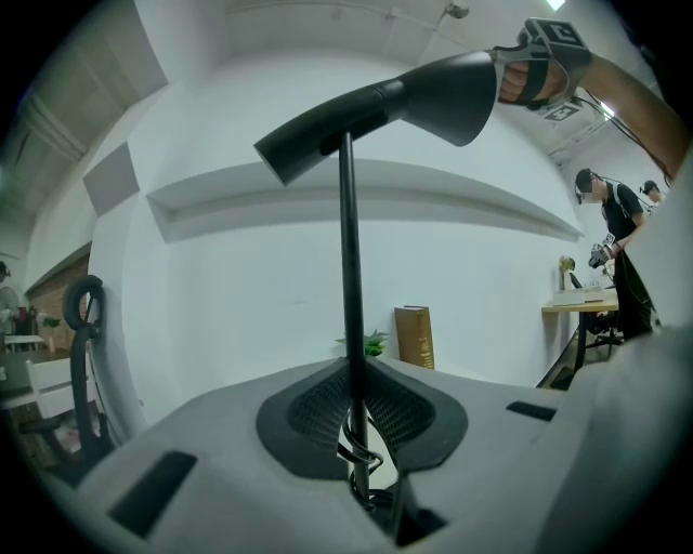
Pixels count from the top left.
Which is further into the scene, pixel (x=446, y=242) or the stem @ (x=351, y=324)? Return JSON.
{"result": "pixel (x=446, y=242)"}
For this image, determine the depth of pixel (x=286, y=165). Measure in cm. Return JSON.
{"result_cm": 11.8}
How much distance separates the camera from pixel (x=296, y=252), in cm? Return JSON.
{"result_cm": 55.3}
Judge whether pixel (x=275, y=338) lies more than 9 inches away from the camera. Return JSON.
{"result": true}
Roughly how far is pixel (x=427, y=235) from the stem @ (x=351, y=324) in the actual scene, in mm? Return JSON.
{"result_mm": 686}
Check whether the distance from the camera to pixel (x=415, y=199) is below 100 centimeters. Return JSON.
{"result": true}
